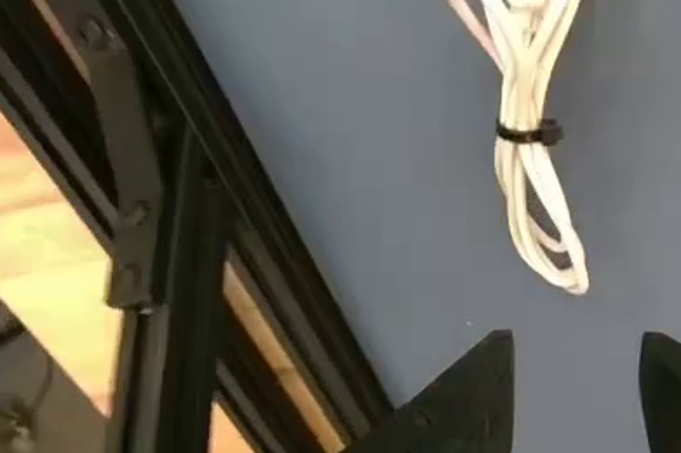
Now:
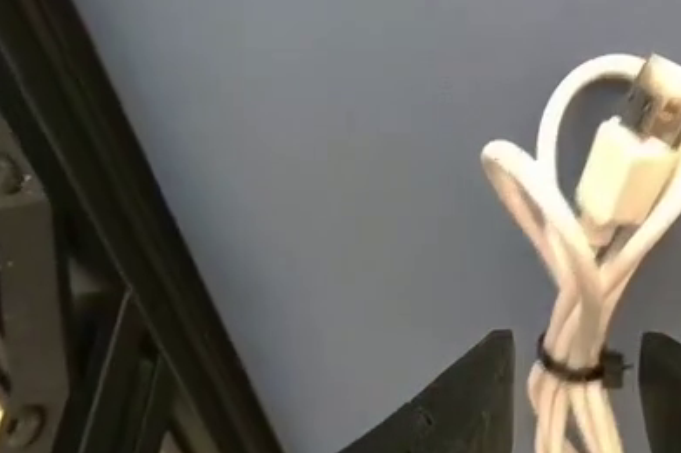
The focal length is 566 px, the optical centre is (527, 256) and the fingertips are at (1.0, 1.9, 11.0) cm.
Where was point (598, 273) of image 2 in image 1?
[529, 51]
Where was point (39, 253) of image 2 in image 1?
[127, 91]
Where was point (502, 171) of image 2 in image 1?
out of view
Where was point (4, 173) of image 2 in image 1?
[94, 33]
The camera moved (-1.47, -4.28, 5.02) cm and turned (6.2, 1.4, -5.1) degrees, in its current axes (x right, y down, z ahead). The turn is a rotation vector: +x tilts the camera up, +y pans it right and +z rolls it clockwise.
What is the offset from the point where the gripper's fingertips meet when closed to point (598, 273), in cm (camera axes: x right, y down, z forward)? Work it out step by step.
Match in image 1: (529, 51)
Lens distortion: small
With the camera's turn undone = (529, 51) rotated by (-6.2, -1.4, 5.1) degrees = (530, 118)
Shift in y = 118 - 273 = -155 px
Pixels from centre = 118 - 256 = -138 px
Depth = (focal length * move down - pixels from centre * move ahead) / shift = (566 * (-4.28) - (-138) * 5.02) / (-155) = (-2422.48 - (-692.76)) / (-155) = -1729.72 / (-155) = 11.2 cm
Right of the camera = (x - centre x) * depth / focal length = (598 - 527) * 11.2 / 566 = 1.4 cm
Down from the camera = (y - centre y) * depth / focal length = (273 - 256) * 11.2 / 566 = 0.3 cm
Offset = (right, down, depth) - fingertips = (1.4, 0.3, 11.2) - (1.0, 1.9, 11.0) = (0.4, -1.6, 0.2) cm
Would the fingertips close on that exact spot? maybe
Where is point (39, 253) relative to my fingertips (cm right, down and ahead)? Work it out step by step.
Match in image 1: (127, 91)
Lens distortion: small
With the camera's turn undone = (127, 91) rotated by (-6.2, -1.4, 5.1) degrees = (131, 119)
Shift in y = 119 - 253 = -134 px
Pixels from centre = 119 - 256 = -137 px
Depth = (focal length * move down - pixels from centre * move ahead) / shift = (566 * (-4.28) - (-137) * 5.02) / (-134) = (-2422.48 - (-687.74)) / (-134) = -1734.74 / (-134) = 12.9 cm
Right of the camera ~ -11.3 cm
Down from the camera ~ -0.1 cm
Offset = (right, down, depth) - fingertips = (-11.3, -0.1, 12.9) - (1.0, 1.9, 11.0) = (-12.3, -2.0, 1.9) cm
Would the fingertips close on that exact spot? no
